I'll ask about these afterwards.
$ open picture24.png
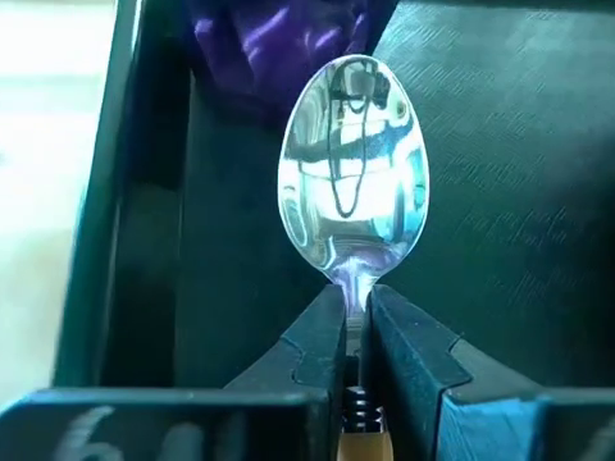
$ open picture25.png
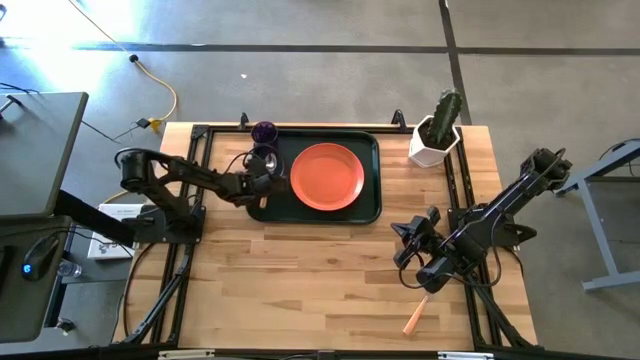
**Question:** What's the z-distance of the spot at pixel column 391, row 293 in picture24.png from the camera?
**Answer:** 3.9 in.

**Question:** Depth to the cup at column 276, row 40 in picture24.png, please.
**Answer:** 4.9 in.

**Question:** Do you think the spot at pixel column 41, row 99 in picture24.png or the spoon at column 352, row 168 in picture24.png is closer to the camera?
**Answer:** The spoon at column 352, row 168 in picture24.png.

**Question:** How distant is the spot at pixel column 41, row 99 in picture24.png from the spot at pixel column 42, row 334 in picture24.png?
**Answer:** 3.3 in.

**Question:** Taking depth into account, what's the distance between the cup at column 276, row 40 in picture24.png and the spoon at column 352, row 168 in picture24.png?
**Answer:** 2.1 in.

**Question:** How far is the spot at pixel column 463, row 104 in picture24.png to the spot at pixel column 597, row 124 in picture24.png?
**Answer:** 2.3 in.

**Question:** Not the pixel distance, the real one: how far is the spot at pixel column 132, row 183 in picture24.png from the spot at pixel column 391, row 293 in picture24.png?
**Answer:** 3.0 in.

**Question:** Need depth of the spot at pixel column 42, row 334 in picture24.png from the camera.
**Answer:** 4.4 in.

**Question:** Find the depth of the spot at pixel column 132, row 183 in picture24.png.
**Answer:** 4.6 in.

